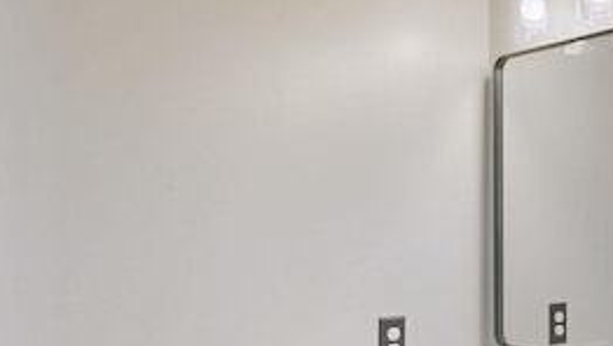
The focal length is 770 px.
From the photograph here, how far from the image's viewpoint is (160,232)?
64.9 inches

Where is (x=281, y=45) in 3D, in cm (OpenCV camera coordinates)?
(-5, -29, 184)

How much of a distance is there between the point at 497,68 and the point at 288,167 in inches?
28.5

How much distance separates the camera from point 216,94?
1744 mm

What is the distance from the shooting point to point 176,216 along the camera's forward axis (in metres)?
1.67

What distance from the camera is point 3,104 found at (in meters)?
1.53

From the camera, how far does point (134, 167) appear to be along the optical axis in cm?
164

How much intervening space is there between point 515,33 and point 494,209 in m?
0.49

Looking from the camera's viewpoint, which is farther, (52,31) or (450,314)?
(450,314)

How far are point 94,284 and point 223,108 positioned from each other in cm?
46

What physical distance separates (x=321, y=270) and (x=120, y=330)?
1.56ft

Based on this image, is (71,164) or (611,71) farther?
(611,71)

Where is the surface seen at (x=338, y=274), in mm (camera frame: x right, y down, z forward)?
(80, 247, 1856)

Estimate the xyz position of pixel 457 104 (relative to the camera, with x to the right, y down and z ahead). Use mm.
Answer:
(421, -191, 2111)

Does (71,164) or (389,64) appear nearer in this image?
(71,164)

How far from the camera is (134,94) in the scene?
1653 mm

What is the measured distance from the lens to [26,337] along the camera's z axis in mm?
1508

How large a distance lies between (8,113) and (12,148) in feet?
0.21

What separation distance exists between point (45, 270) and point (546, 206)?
1.22m

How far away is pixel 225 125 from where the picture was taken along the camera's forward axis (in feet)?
5.74

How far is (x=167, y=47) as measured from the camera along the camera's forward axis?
1.70 meters
